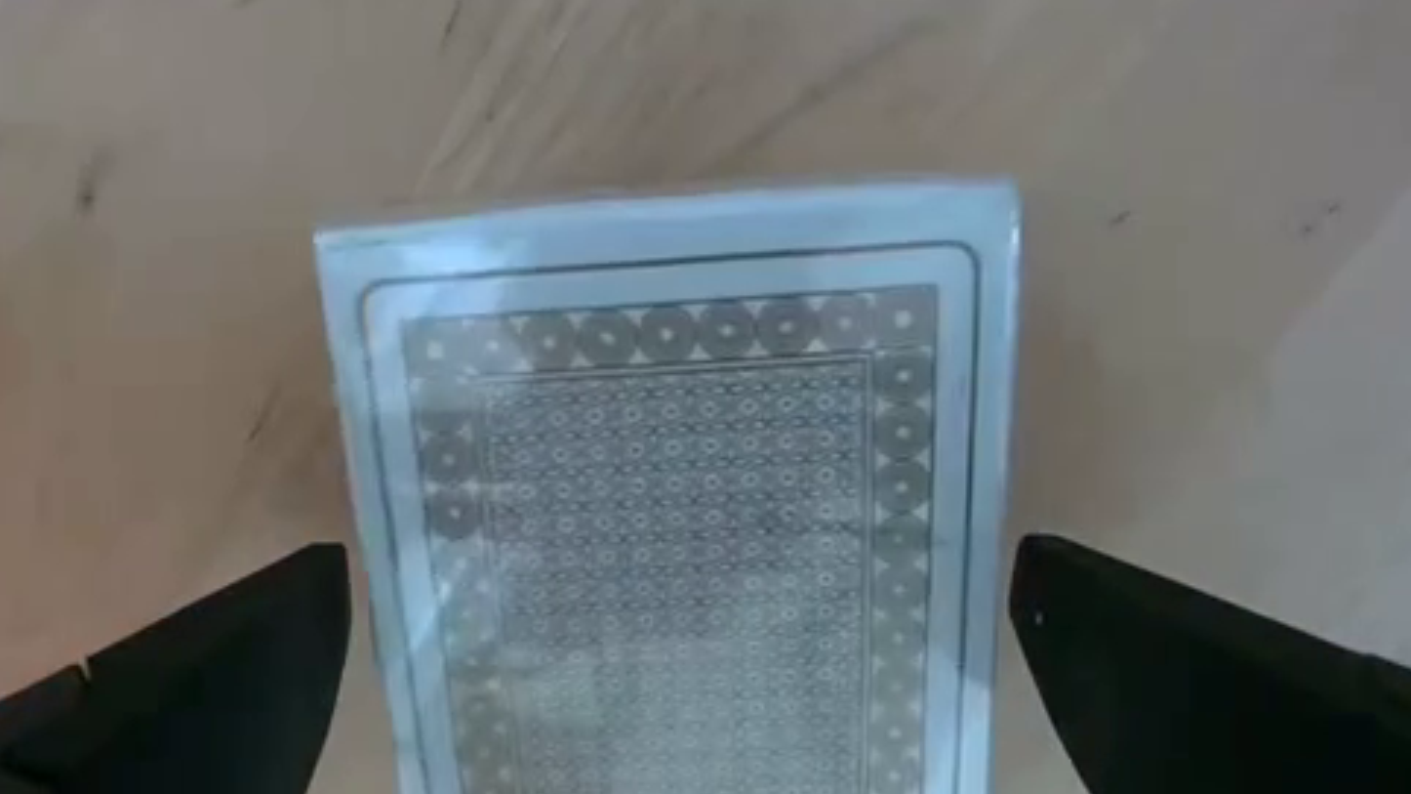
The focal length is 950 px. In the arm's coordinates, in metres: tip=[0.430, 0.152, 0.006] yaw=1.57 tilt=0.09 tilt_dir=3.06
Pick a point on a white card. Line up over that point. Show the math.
White card: pixel (665, 543)
Going straight down, the gripper lands at: (674, 570)
Error right in the image: about -0.003 m
Error up in the image: about 0.009 m
Image right, in the arm's axes = (cos(yaw), sin(yaw)) = (cos(1.57), sin(1.57)) = (0.001, 1.000)
Image up, in the arm's axes = (-sin(yaw), cos(yaw)) = (-1.000, 0.001)
Move = error right * image right + error up * image up = -0.003 * (0.001, 1.000) + 0.009 * (-1.000, 0.001) = (-0.009, -0.003) m
New position = tip + move = (0.430, 0.152) + (-0.009, -0.003) = (0.421, 0.149) m
Distance to move = sqrt((-0.009)^2 + (-0.003)^2) = 0.009 m
Lined up before the move (within 0.02 m)? 0.009 < 0.02, so yes
